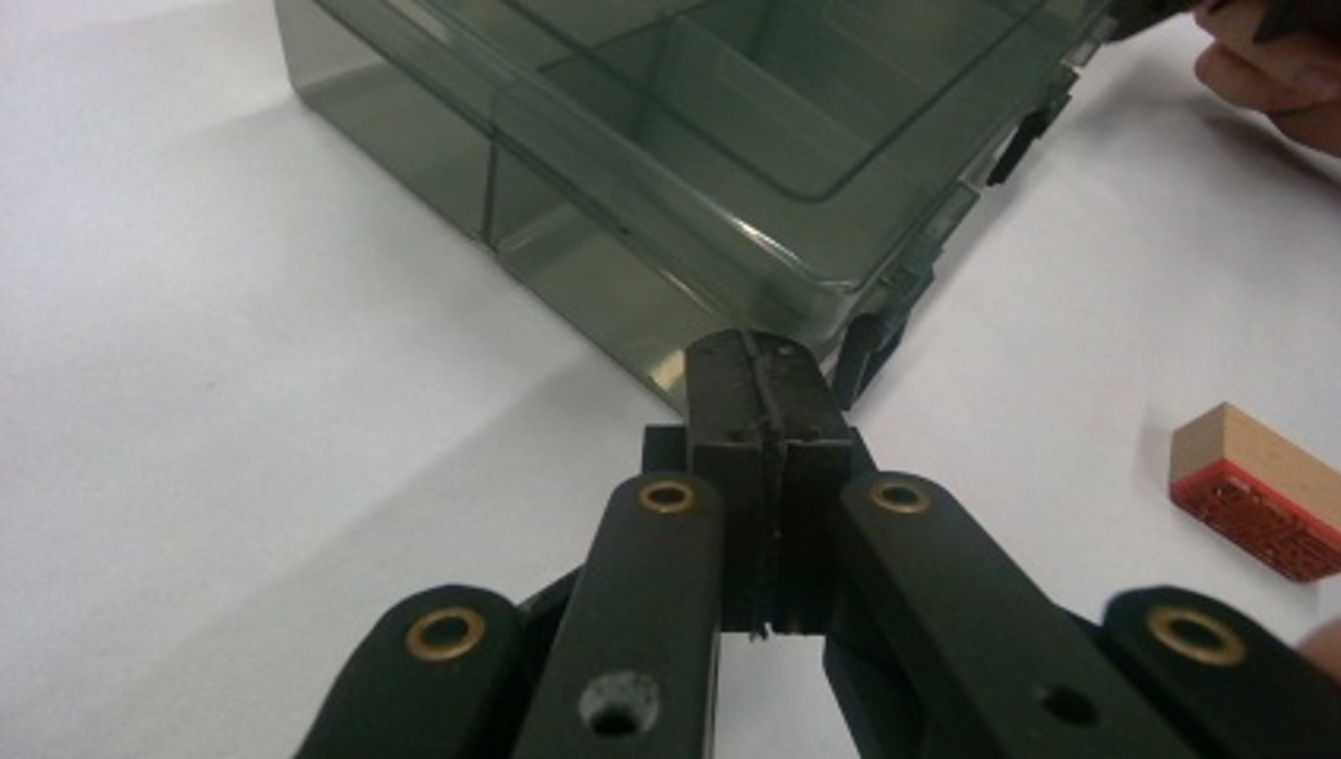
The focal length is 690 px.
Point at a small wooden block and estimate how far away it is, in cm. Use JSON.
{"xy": [1250, 482], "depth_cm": 15.2}
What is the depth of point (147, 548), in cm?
9.8
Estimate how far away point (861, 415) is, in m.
0.150
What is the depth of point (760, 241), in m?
0.103
